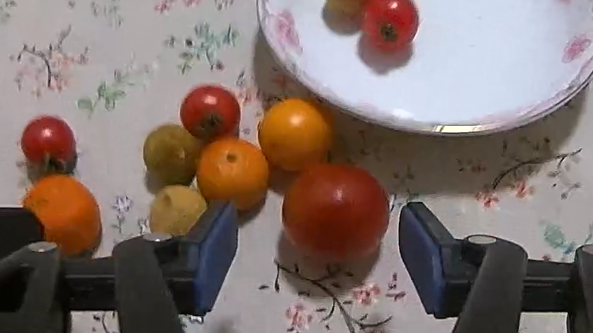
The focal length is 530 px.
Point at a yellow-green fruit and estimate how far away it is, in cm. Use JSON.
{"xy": [171, 153], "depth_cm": 22.7}
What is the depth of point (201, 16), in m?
0.309
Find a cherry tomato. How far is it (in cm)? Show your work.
Pixel: (211, 112)
Opposite edges: (180, 113), (240, 113)
Span in pixels = 240 - 180 = 60 px
Physical span ≈ 2.8 cm
Depth = focal length · physical span / span in pixels = 530 · 2.8 / 60 = 24.7 cm
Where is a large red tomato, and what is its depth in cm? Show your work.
Pixel: (337, 211)
Opposite edges: (283, 212), (388, 212)
Span in pixels = 388 - 283 = 105 px
Physical span ≈ 4.0 cm
Depth = focal length · physical span / span in pixels = 530 · 4.0 / 105 = 20.2 cm
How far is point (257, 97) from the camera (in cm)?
26.7
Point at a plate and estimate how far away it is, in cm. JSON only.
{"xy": [510, 38], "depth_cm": 27.1}
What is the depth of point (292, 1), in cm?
28.2
